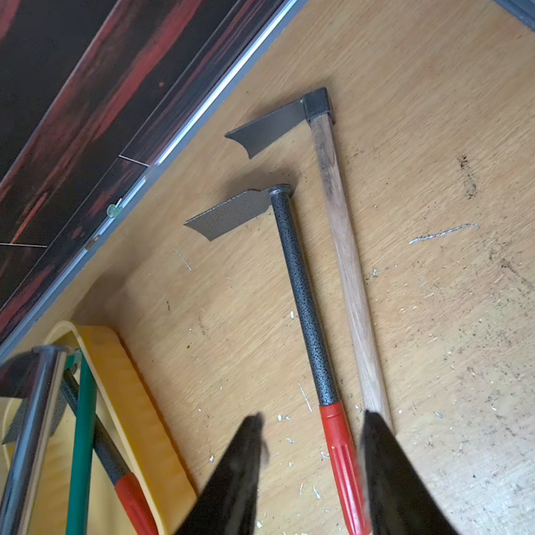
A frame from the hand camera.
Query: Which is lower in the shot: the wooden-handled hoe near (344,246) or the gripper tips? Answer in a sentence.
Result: The gripper tips are lower in the shot.
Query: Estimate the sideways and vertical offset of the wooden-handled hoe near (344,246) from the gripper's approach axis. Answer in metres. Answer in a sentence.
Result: To line the gripper up with the wooden-handled hoe near (344,246) in its own frame, it should move 0.041 metres right and 0.057 metres down.
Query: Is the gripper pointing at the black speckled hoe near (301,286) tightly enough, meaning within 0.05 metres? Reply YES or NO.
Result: NO.
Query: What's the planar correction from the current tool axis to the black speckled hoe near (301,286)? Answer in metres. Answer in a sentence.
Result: To center the black speckled hoe near (301,286) on the tool axis, the gripper moves 0.005 metres left and 0.098 metres down.
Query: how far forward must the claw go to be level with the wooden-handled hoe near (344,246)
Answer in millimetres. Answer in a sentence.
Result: Ignoring sideways offset, the wooden-handled hoe near (344,246) is ahead of the fingertips along the approach axis by 243 millimetres.
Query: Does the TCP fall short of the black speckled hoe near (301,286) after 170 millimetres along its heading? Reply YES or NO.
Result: YES.
